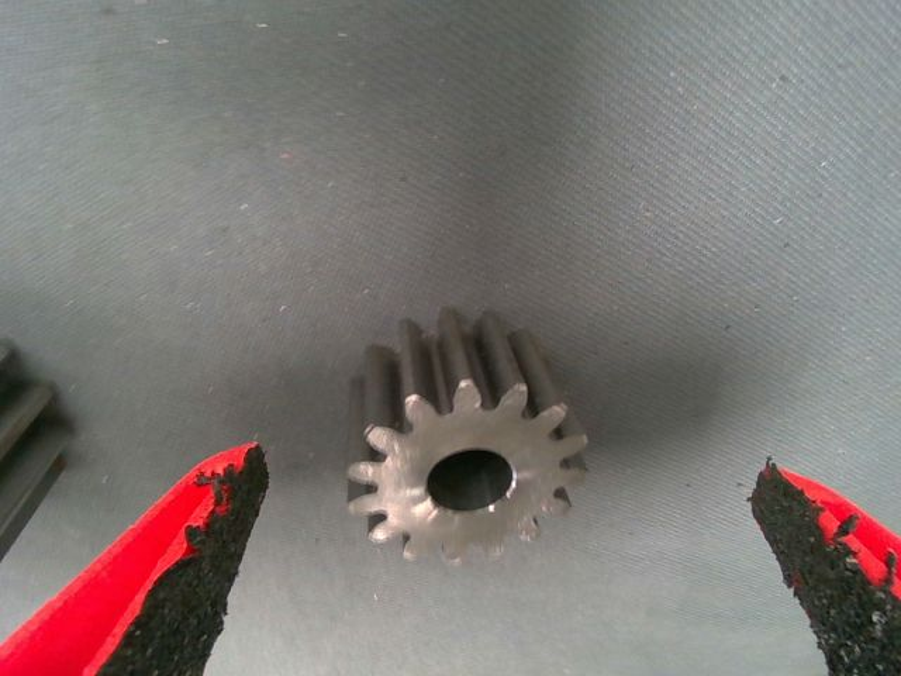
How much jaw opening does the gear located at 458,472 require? That'd be about 4.0 cm.
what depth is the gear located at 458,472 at It's roughly 10.2 cm from the lens.
